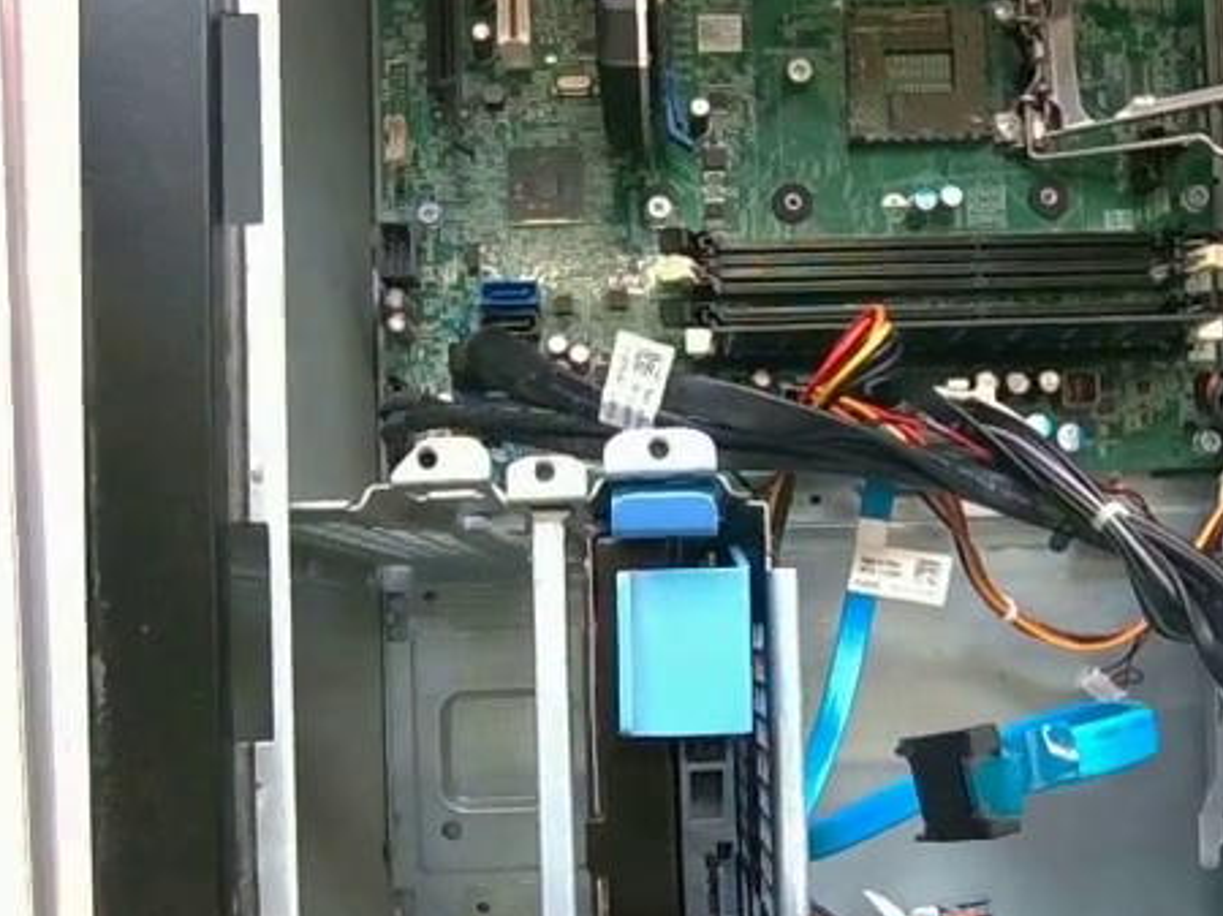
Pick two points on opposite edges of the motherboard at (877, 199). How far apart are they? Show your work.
Physical size ≈ 24.3 cm
Edge pixels: (379, 199), (1216, 199)
Size in the image = 1216 − 379 = 837 px
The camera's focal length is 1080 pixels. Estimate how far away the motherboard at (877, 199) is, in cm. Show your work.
Distance from the camera = focal length × physical size / size in the image = 1080 × 24.3 / 837 = 31.4 cm
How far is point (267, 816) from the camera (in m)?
0.157
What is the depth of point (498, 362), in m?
0.257
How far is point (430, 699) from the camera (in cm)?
32.1
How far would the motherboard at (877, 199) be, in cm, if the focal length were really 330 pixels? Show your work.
Distance from the camera = focal length × physical size / size in the image = 330 × 24.3 / 837 = 9.6 cm
